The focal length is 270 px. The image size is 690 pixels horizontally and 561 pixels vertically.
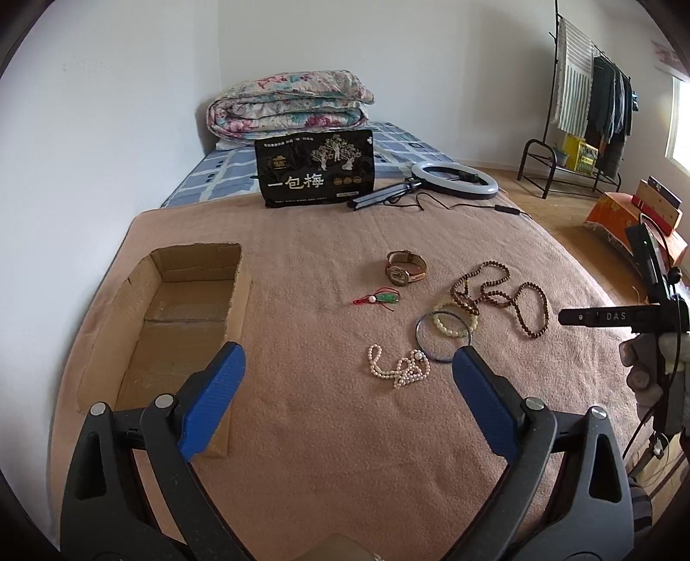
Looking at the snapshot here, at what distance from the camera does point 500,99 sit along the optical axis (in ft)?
4.729

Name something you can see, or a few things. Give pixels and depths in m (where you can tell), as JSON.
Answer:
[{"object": "clothes rack", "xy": [591, 108]}, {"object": "white pearl strand", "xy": [399, 367]}, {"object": "folded floral quilt", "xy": [289, 104], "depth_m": 0.958}, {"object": "ring light", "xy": [453, 179]}, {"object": "pale bead bracelet", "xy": [453, 324]}, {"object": "red-and-green pendant", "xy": [380, 298], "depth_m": 0.343}]

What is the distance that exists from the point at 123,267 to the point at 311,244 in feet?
1.239

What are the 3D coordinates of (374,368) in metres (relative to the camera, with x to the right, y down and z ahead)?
(0.029, 0.099, 0.267)

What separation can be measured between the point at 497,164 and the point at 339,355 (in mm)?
2225

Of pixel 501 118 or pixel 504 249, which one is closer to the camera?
pixel 504 249

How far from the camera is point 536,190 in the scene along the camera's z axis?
1576mm

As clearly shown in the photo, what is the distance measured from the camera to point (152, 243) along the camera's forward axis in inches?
17.40

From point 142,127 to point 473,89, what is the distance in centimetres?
194.7

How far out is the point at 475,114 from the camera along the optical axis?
1526mm

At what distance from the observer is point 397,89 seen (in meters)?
1.370

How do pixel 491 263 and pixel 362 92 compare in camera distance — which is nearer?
pixel 491 263

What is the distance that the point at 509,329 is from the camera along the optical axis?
298 mm

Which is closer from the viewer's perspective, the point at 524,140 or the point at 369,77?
the point at 369,77

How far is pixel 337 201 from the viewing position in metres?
0.547

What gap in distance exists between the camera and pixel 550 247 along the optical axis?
443 mm

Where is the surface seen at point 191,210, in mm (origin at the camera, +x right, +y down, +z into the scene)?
(-357, -146, 530)

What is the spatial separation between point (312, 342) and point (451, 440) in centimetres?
18.3
